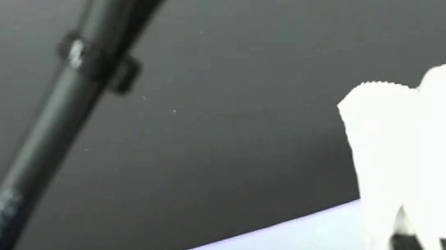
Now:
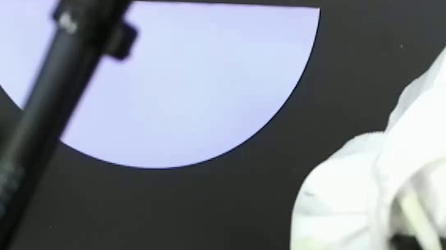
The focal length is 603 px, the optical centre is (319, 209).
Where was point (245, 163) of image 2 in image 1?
out of view
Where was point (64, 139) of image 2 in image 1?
out of view
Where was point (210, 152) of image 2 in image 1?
out of view
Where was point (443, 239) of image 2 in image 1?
moved
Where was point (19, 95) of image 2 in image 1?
out of view
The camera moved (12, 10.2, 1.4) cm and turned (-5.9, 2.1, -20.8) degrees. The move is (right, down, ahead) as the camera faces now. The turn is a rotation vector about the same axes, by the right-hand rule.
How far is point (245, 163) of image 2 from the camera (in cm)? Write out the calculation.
Same point in image 1: out of view, so can't triangulate
Depth by eye ≈ 45.5 cm
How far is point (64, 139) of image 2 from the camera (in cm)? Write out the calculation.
Same point in image 1: out of view, so can't triangulate
Depth by eye ≈ 46.2 cm
